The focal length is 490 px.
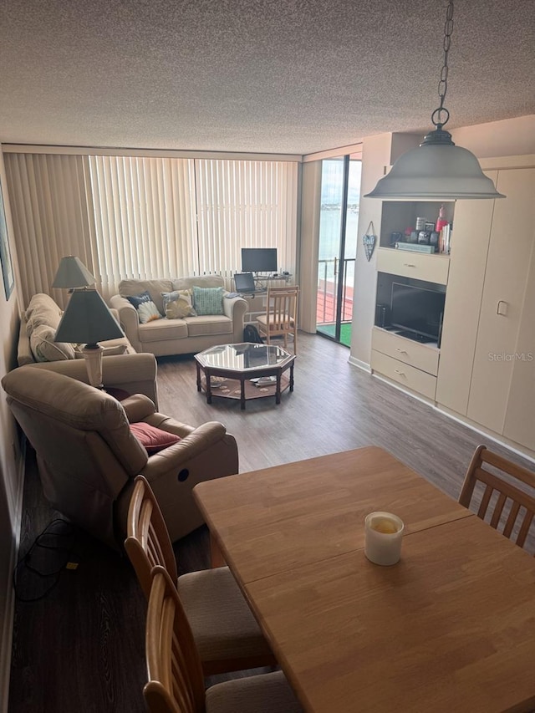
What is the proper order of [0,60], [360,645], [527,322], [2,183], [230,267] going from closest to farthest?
[360,645]
[0,60]
[527,322]
[2,183]
[230,267]

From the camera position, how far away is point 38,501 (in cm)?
309

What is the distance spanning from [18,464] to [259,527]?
92.2 inches

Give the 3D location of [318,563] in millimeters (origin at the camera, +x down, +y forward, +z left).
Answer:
(620, 1473, -154)

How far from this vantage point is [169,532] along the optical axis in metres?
2.59

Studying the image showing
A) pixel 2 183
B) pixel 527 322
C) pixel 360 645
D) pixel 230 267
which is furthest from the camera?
pixel 230 267

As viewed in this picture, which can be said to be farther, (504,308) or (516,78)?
(504,308)

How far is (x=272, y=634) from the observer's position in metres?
1.23

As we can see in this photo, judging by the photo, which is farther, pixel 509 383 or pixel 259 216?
pixel 259 216

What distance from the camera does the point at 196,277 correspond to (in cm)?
654

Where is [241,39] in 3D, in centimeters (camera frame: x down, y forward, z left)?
(-131, 204, 11)

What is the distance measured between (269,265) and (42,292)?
9.77ft

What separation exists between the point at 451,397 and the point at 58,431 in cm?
336

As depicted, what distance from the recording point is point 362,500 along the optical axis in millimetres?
1796

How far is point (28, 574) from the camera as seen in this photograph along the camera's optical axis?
247 cm

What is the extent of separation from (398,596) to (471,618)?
0.61 feet

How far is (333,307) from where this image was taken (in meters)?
7.26

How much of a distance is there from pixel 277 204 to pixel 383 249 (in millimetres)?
2578

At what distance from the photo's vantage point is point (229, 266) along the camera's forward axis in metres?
7.05

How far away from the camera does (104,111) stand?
3656 millimetres

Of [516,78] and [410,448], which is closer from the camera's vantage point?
[516,78]

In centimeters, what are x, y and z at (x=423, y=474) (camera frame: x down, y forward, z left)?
(83, 347, -110)

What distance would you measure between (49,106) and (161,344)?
2.93m
